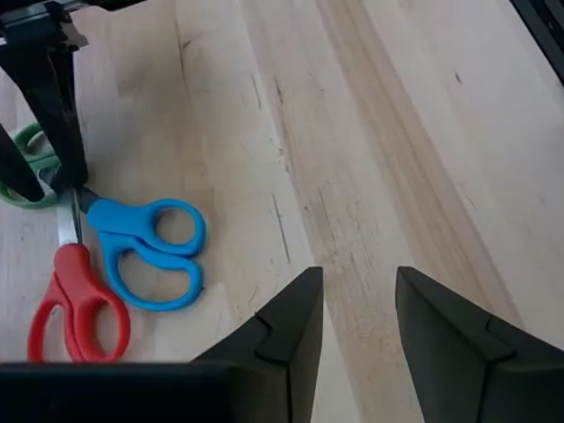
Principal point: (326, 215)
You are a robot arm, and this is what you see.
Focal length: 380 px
Using the camera's axis convention (x forward, y left, z up), give the vector in centimetres that goes from the gripper's fingertips to the red handle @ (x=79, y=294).

(7.9, 13.4, -2.1)

